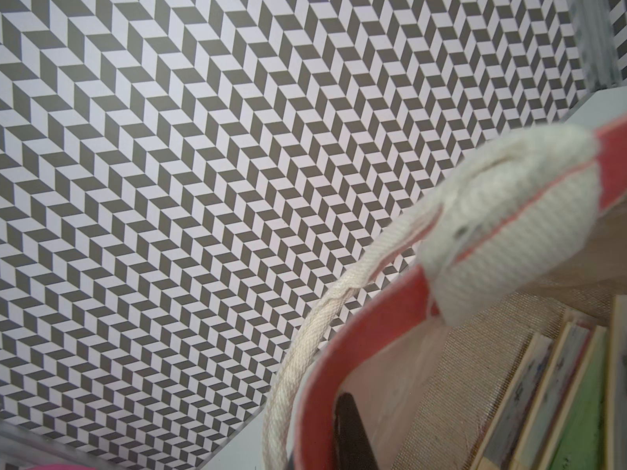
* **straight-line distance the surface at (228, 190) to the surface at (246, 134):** 0.08 meters.
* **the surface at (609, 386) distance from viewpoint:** 0.18 meters.
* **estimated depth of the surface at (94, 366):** 0.43 meters.
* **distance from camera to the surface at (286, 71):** 0.38 meters.
